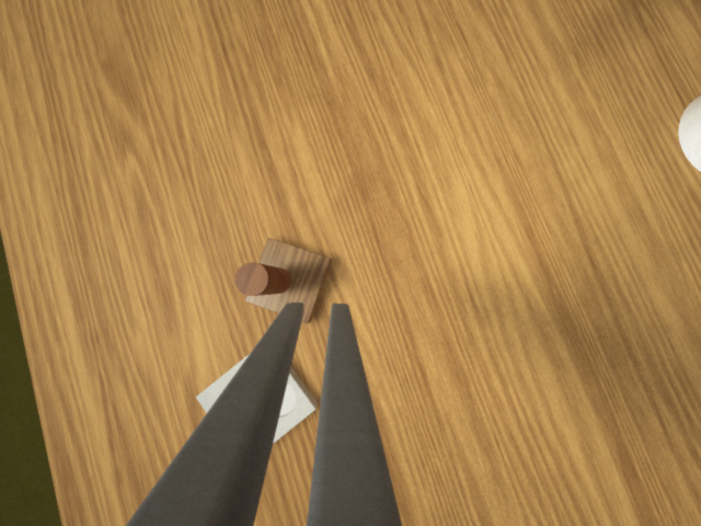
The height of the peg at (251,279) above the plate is 0.056 m.
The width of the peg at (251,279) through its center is 0.023 m.
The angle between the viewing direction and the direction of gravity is 6°.
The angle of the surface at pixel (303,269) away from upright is 90°.
